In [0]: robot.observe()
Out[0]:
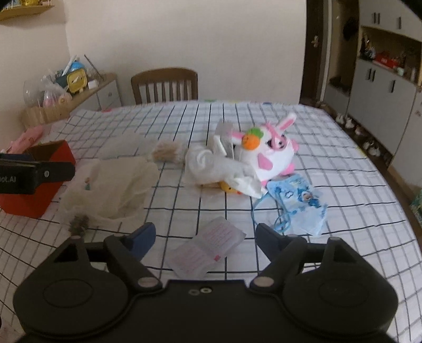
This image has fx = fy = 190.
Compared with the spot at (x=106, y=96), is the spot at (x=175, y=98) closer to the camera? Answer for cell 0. No
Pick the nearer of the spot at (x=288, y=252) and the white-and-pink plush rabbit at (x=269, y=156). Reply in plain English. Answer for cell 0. Pretty sure it's the spot at (x=288, y=252).
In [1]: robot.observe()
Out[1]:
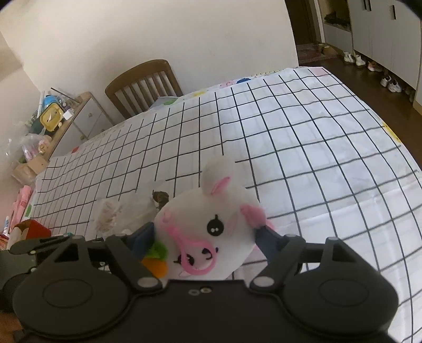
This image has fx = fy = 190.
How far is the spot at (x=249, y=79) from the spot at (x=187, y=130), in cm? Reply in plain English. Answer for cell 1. The distance is about 19.2cm.
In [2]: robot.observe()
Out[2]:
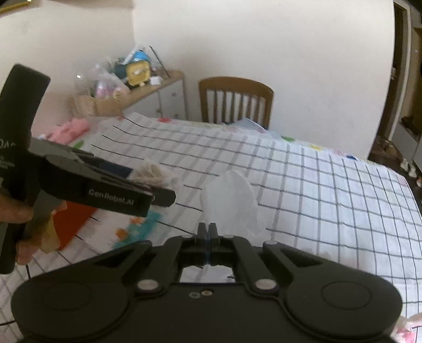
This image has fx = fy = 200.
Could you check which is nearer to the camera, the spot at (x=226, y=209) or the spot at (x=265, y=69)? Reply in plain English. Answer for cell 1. That's the spot at (x=226, y=209).
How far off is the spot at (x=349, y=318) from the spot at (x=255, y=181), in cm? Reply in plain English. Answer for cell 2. 35.2cm or so.
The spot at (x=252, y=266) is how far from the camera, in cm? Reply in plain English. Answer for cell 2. 6.7cm from the camera.
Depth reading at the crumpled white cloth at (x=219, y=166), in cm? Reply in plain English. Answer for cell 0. Depth: 29.1cm.
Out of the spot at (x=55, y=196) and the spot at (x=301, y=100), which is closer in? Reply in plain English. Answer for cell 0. The closer one is the spot at (x=55, y=196).
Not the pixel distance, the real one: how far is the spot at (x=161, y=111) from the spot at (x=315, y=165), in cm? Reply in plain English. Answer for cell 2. The distance is about 83.1cm.
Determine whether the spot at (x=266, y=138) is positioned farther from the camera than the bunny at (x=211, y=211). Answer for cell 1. Yes
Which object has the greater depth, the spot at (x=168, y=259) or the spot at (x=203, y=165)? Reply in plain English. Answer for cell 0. The spot at (x=203, y=165) lies farther out.
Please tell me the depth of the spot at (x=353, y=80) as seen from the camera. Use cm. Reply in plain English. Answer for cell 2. 83.2cm from the camera.
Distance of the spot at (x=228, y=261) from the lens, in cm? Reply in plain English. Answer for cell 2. Depth: 9.2cm.
